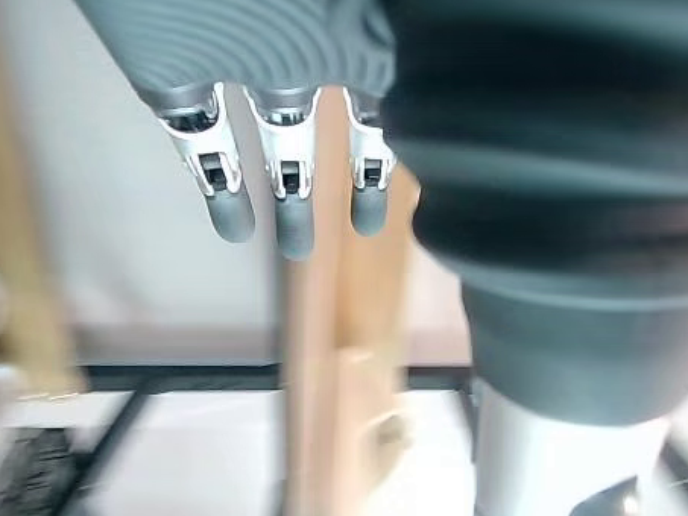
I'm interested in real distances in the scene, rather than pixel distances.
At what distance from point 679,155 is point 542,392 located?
29 mm

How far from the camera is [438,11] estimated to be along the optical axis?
0.05 m

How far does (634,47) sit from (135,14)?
0.06 metres

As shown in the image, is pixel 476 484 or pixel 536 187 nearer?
pixel 536 187

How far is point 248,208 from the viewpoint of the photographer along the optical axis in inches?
6.58

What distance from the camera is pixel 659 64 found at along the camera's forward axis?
0.04 m

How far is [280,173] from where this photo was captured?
14.8 centimetres

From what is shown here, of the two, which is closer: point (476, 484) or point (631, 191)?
point (631, 191)

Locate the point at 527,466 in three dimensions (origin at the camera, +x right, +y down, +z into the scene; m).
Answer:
(0.025, 0.028, 0.060)

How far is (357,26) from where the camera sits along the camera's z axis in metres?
0.06

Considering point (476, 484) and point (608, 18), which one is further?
point (476, 484)

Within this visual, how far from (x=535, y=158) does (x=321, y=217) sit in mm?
141

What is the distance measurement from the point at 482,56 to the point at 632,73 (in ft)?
0.04

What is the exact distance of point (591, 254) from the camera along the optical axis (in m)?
0.05

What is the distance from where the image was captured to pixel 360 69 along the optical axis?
7.2cm

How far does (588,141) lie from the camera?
0.04 m

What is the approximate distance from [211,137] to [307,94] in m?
0.03

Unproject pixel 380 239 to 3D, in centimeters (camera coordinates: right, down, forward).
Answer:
(1.6, -0.8, 21.0)

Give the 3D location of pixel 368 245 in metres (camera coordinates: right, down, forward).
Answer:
(0.011, -0.005, 0.205)

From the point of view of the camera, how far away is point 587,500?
0.196ft

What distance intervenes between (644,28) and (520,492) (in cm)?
5.7
